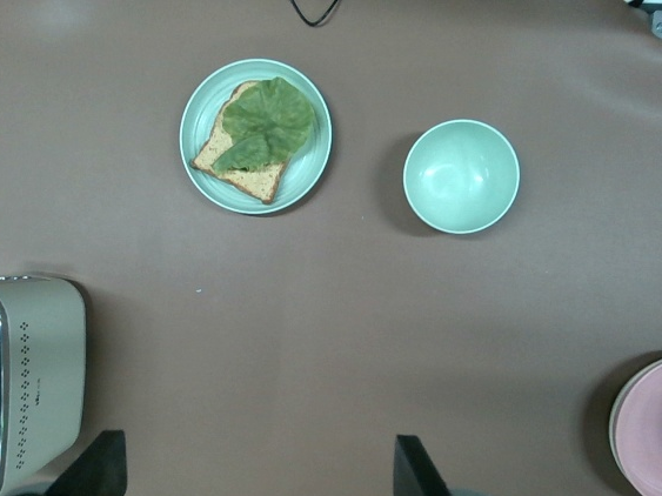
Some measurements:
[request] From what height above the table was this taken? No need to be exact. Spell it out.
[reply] Sixty-one centimetres
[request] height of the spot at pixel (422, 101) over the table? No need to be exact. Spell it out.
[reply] Zero centimetres
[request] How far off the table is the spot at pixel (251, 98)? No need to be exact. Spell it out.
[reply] Three centimetres
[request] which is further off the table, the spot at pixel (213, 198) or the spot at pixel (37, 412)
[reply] The spot at pixel (37, 412)
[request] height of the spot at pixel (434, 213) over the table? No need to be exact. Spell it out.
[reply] Two centimetres
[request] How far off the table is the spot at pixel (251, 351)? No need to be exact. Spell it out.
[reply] Zero centimetres
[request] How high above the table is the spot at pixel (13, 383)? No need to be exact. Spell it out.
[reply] Sixteen centimetres
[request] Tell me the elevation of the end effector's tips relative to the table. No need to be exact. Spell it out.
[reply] Forty-five centimetres
